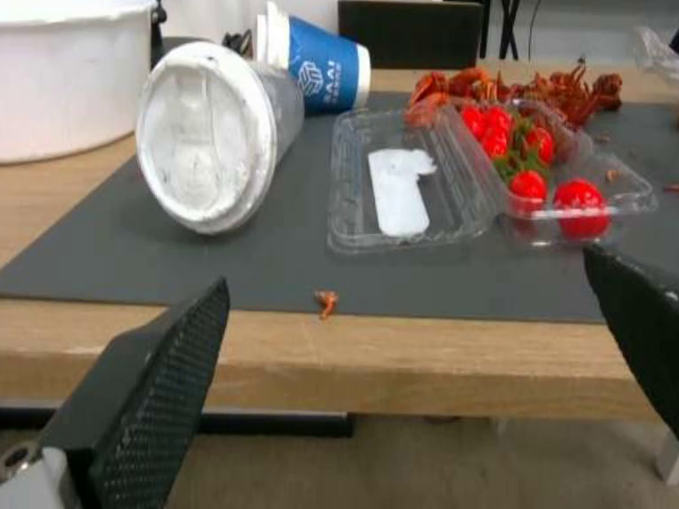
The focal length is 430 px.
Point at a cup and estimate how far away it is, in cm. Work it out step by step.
Location: (329, 64)
Opposite edges: (256, 41), (368, 94)
Size in the image = √((368 − 256)² + (94 − 41)²) = 124 px
Actual size ≈ 12.6 cm
Depth = focal length × actual size / size in the image = 430 × 12.6 / 124 = 43.7 cm
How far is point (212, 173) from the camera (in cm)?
26.1
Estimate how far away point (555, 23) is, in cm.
251.8
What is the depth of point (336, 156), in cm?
36.9
